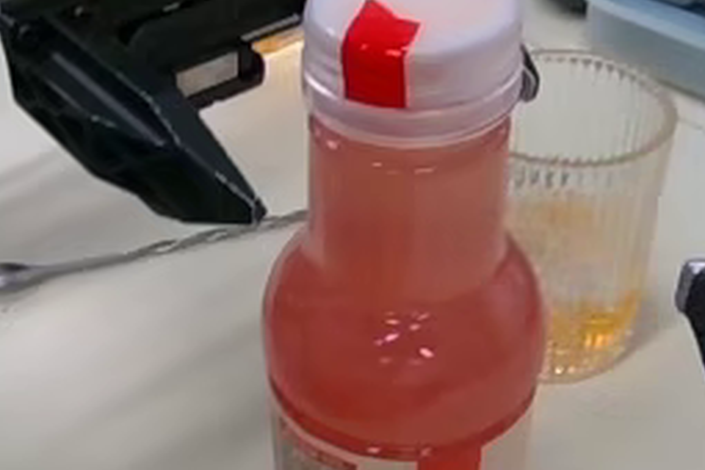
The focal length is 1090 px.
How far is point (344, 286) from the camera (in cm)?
21.0
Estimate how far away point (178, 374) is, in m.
0.381
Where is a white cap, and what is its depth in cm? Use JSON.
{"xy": [410, 34], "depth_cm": 17.4}
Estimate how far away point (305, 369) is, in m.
0.221
